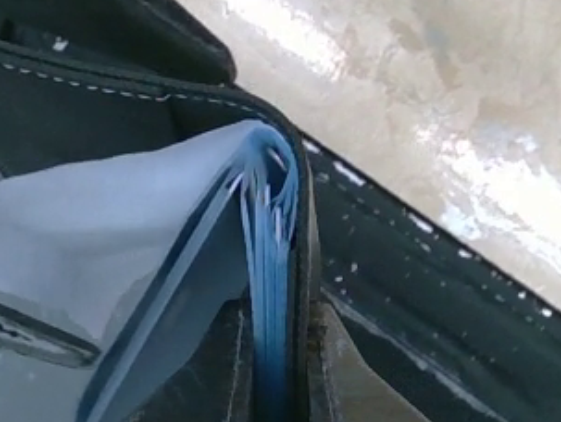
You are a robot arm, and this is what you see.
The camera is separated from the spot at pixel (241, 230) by 124 millimeters.
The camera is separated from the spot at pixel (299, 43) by 354 millimeters.
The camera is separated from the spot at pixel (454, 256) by 352 millimeters.
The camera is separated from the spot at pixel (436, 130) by 340 millimeters.
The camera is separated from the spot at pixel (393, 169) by 354 millimeters.
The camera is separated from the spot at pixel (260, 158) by 120 millimeters.
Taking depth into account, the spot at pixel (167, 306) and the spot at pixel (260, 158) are 30 millimeters apart.
